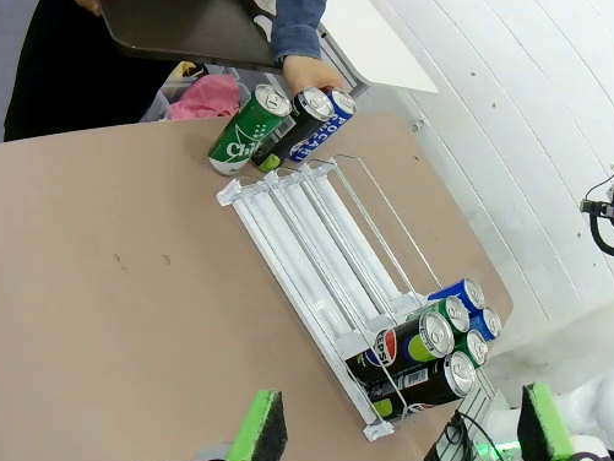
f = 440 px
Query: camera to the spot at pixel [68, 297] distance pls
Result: The depth is 37.9 cm.
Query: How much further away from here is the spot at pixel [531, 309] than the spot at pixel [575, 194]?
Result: 24.4 cm farther.
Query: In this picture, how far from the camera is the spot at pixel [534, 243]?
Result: 169.3 cm.
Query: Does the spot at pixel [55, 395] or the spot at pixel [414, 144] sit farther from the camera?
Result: The spot at pixel [414, 144] is deeper.
